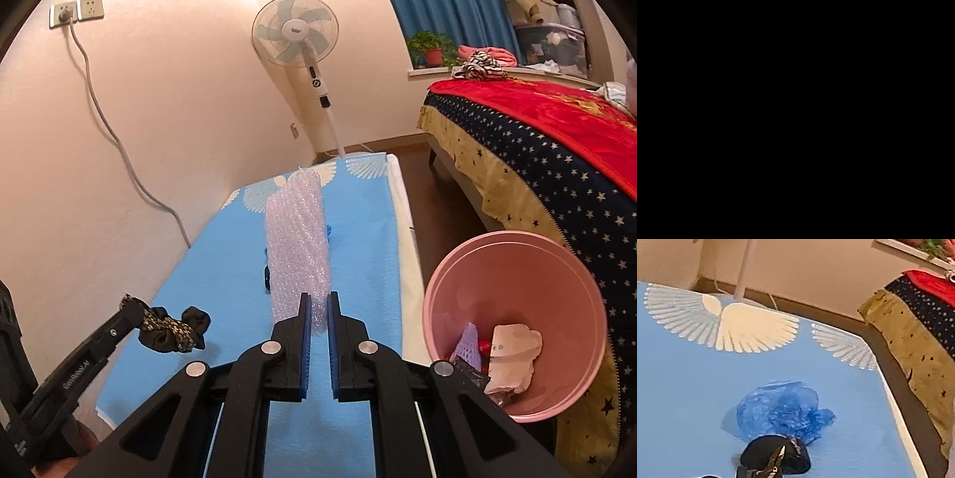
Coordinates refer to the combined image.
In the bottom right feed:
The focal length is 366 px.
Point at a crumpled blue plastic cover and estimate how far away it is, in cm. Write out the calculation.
Location: (781, 412)
Endpoints: (734, 408), (834, 416)
Size in pixels = sqrt((834 - 734)^2 + (416 - 408)^2) = 100 px
Physical size ≈ 10.9 cm
Depth = focal length * physical size / size in pixels = 366 * 10.9 / 100 = 39.9 cm
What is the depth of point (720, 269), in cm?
160.2
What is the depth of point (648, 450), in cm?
31.1
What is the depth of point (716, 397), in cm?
41.0
